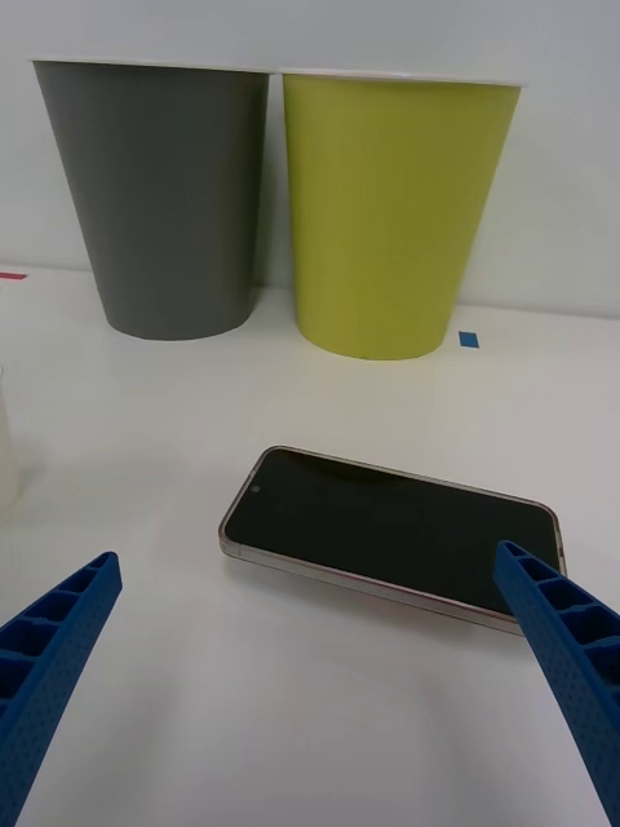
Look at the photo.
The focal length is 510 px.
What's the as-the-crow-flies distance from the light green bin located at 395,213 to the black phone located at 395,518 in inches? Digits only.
10.2
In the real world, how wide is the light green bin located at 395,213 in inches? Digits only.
6.6
